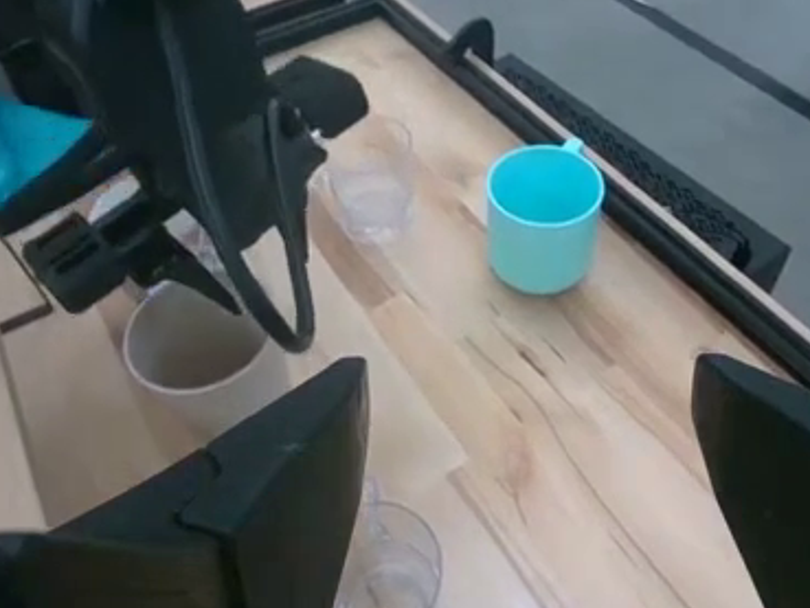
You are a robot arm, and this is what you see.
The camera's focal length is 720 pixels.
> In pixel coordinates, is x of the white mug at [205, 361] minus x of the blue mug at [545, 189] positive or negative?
Negative.
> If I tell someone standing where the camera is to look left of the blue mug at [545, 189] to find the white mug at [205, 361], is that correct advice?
Yes.
